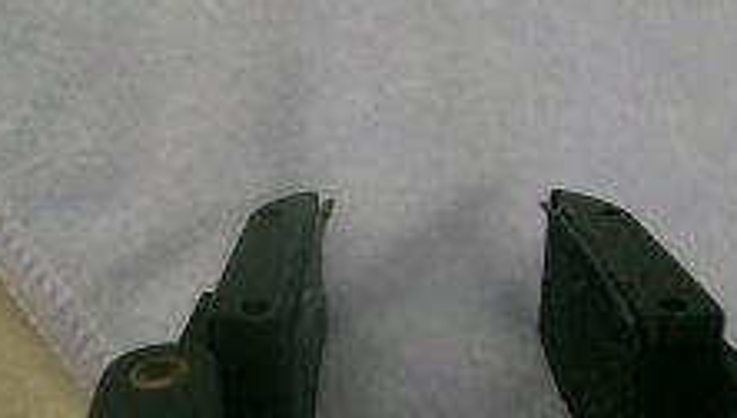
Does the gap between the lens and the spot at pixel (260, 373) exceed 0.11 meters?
No.

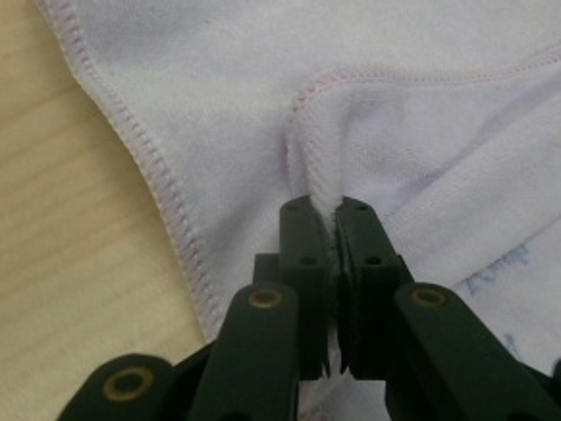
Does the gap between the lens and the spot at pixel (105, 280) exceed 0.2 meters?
No.

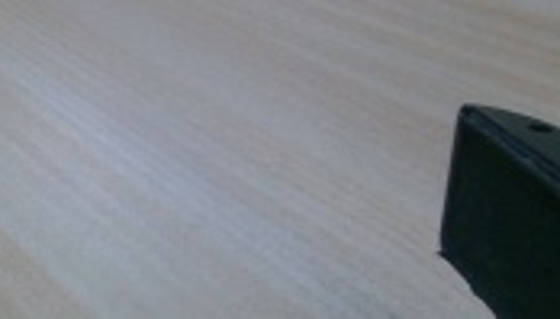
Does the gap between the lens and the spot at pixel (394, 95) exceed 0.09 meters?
Yes.

